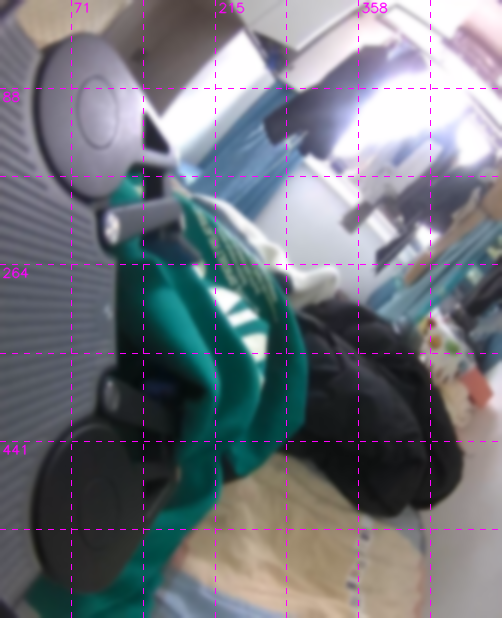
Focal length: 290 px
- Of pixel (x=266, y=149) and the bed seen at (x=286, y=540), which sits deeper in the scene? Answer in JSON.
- {"answer": "pixel (x=266, y=149)"}
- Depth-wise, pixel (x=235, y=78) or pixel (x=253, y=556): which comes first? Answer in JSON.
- {"answer": "pixel (x=253, y=556)"}
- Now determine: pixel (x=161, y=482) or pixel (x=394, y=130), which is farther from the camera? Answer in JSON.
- {"answer": "pixel (x=394, y=130)"}
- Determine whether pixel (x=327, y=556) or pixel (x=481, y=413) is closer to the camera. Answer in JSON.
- {"answer": "pixel (x=327, y=556)"}
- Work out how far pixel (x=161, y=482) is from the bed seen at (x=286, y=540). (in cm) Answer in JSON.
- {"answer_cm": 24.5}
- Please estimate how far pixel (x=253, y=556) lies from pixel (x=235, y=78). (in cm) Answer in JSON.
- {"answer_cm": 199.6}
